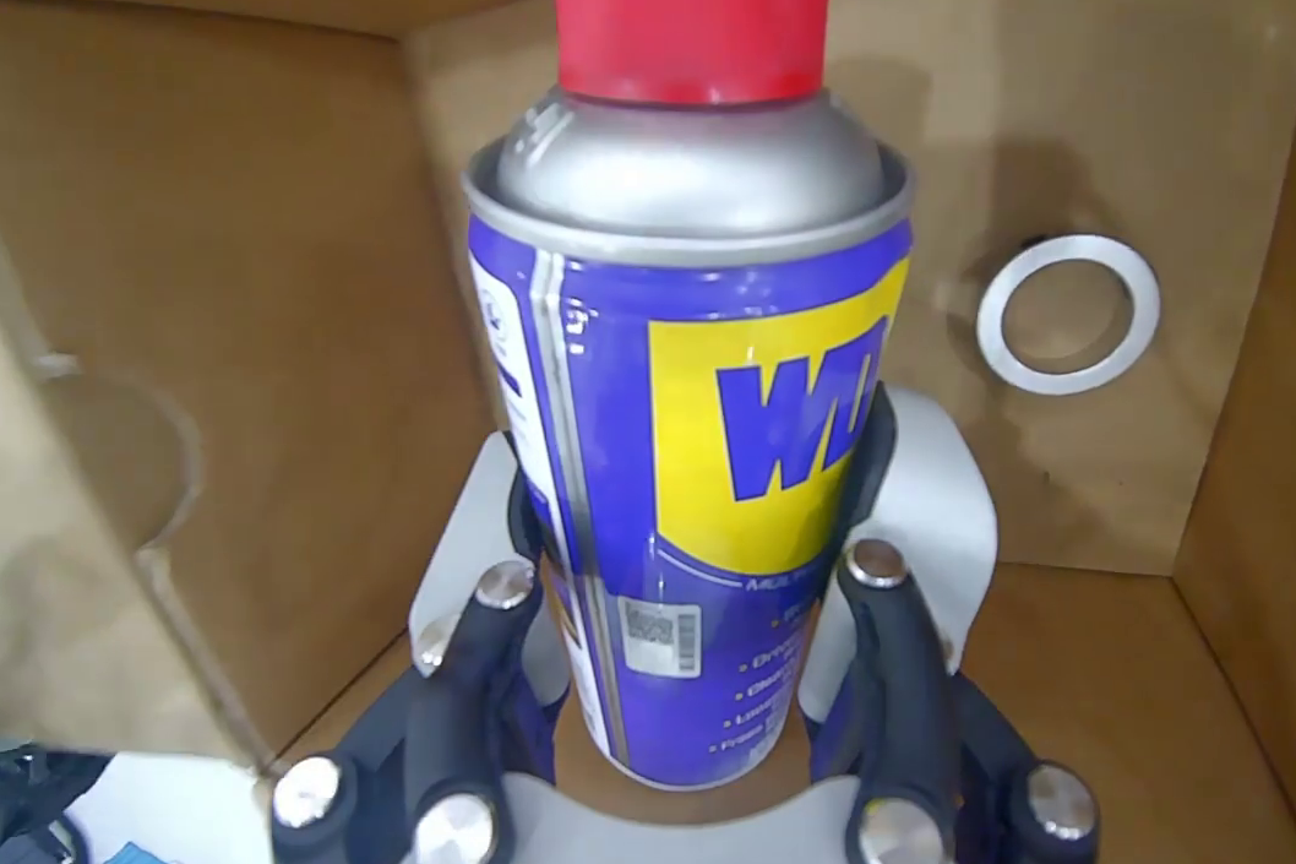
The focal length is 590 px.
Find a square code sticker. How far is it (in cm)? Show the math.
Pixel: (662, 635)
Edge pixels: (622, 637), (701, 637)
Size in the image = 701 - 622 = 79 px
Real size ≈ 1.4 cm
Distance from the camera = focal length * real size / size in the image = 590 * 1.4 / 79 = 10.5 cm
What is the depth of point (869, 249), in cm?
7.0
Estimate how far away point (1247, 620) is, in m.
0.165
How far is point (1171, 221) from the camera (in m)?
0.166
